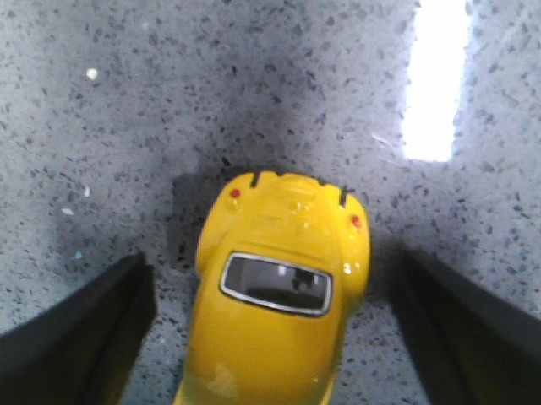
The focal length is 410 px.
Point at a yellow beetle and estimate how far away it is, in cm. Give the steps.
Position in the image: (282, 261)
Edges: (201, 284), (354, 307)
Span in pixels = √((354 - 201)² + (307 - 284)²) = 155 px
Physical span ≈ 4.0 cm
Depth = focal length × physical span / span in pixels = 410 × 4.0 / 155 = 10.6 cm
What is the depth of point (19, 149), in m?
0.131
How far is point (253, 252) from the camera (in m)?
0.099
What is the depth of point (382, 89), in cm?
11.0
